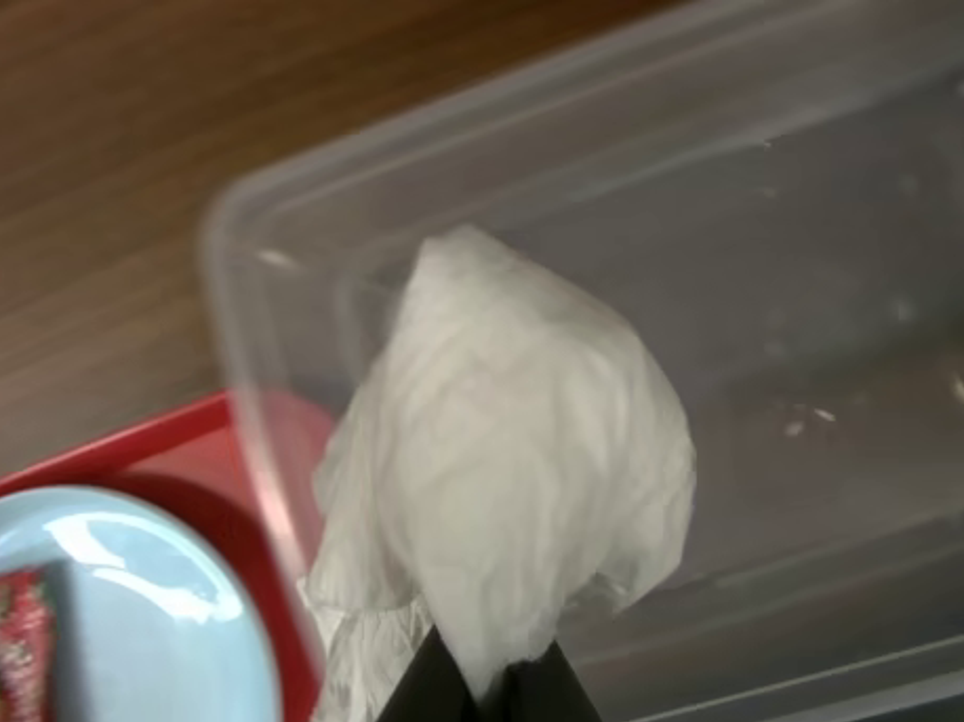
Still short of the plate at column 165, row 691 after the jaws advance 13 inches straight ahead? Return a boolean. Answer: False
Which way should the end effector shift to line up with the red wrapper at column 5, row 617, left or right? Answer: left
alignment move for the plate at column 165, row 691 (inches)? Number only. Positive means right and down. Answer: -6, +7
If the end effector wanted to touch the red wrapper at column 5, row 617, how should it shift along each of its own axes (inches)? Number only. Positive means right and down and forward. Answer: -8, +6, +6
